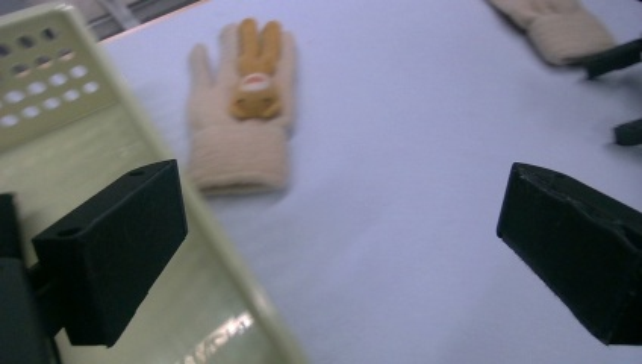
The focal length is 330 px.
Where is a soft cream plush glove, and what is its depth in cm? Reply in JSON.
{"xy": [239, 140], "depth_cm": 24.2}
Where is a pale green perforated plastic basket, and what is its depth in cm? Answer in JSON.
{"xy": [79, 137], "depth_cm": 26.3}
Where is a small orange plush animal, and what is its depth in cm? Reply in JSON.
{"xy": [255, 97], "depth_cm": 25.6}
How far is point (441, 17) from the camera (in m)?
0.37
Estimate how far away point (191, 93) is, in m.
0.28
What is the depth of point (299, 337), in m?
0.19
